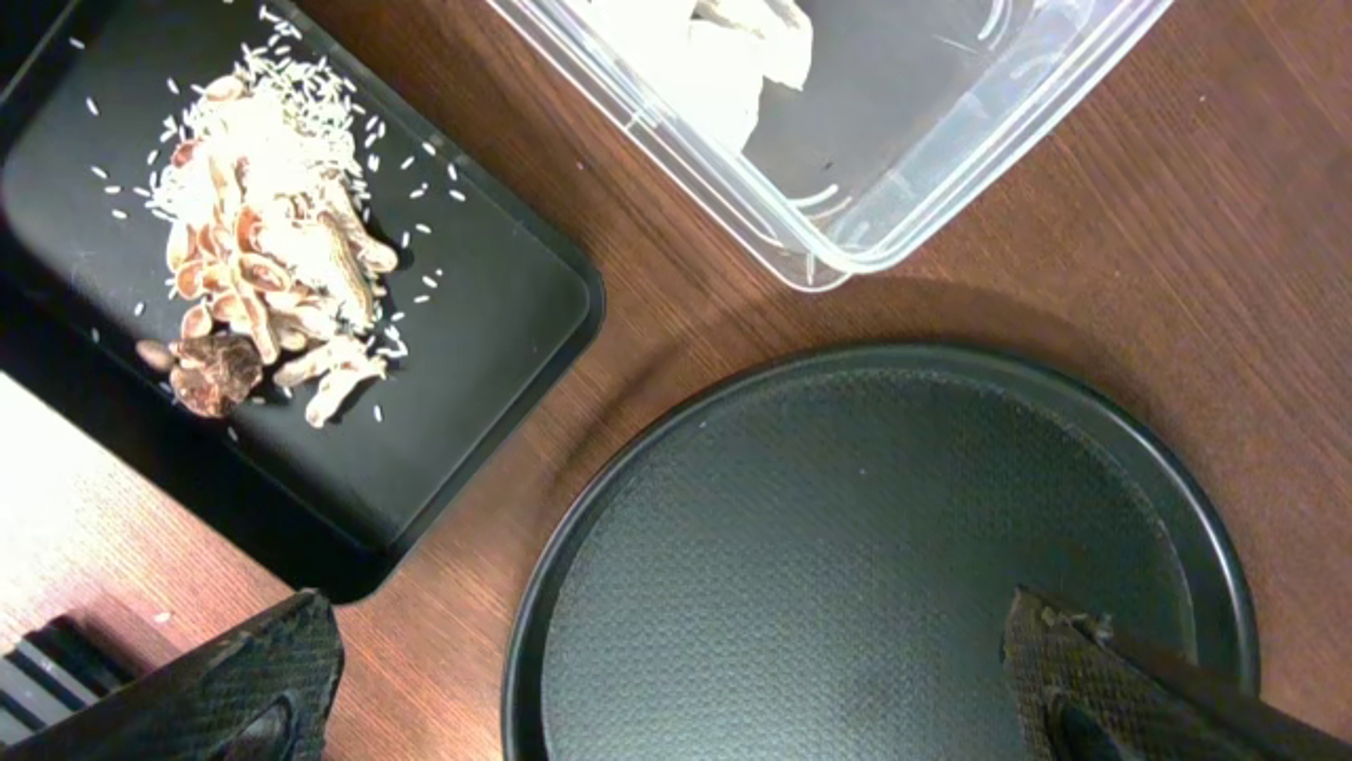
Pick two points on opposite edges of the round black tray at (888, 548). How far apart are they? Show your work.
True size ≈ 32.5 cm
Edges: (543, 551), (1232, 551)
Apparent size = 1232 - 543 = 689 px
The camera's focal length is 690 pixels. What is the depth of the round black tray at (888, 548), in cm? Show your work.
Distance = focal length · true size / apparent size = 690 · 32.5 / 689 = 32.5 cm
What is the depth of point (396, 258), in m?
0.306
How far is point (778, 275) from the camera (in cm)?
31.6
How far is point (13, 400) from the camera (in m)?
0.310
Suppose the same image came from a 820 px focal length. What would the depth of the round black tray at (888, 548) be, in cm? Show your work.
Distance = focal length · true size / apparent size = 820 · 32.5 / 689 = 38.7 cm
